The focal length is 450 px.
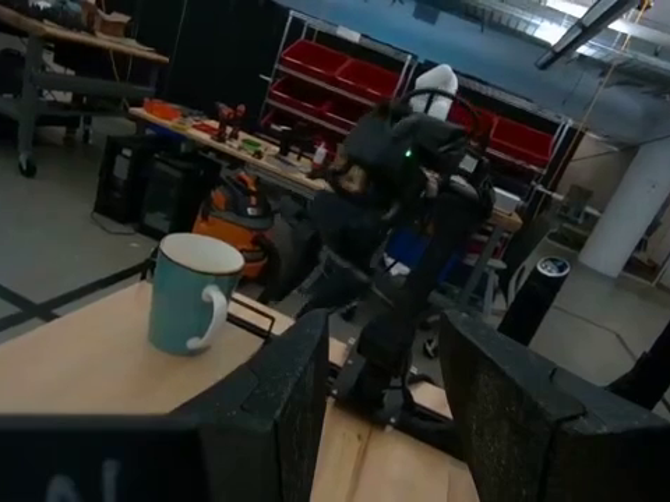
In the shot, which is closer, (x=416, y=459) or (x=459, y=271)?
(x=416, y=459)

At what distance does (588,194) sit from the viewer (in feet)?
16.226

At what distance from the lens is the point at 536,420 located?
0.062 metres

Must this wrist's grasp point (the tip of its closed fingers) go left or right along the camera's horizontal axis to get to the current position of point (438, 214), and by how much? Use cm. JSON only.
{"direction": "right", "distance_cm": 14.2}

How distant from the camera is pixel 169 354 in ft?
1.704

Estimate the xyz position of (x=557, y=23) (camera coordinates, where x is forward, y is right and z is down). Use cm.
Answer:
(402.5, 202.5, -207.6)

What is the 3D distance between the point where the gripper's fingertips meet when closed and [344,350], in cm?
83.1

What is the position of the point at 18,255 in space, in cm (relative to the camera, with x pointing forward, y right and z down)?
(232.4, -159.9, 2.5)

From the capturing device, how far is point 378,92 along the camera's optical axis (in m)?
4.106

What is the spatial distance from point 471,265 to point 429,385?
7.189 ft

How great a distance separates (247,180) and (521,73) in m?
3.491

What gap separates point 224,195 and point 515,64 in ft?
11.953

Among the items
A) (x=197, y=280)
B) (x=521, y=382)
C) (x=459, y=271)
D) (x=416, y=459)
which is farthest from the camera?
(x=459, y=271)

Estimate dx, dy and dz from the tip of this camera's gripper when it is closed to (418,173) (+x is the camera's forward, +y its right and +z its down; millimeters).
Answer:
(354, 72, -100)

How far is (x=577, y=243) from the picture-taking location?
5.089 meters

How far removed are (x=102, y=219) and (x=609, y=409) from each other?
3.311 m

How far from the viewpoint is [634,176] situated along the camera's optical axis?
4835 millimetres

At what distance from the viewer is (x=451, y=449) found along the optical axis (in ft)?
2.437

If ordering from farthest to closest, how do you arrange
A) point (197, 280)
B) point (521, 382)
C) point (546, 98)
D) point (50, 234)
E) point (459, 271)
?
1. point (546, 98)
2. point (459, 271)
3. point (50, 234)
4. point (197, 280)
5. point (521, 382)

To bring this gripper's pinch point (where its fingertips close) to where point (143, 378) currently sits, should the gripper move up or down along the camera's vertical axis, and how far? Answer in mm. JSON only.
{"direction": "down", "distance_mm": 112}

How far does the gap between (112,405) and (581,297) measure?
209.52 inches

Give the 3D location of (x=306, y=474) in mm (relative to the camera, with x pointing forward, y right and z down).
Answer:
(79, -5, 39)

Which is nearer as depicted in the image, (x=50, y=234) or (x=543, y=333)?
(x=50, y=234)

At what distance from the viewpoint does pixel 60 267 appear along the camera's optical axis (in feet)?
7.729

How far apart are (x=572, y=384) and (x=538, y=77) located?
17.762 ft

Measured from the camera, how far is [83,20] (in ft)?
11.326

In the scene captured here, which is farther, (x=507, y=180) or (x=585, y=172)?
(x=585, y=172)
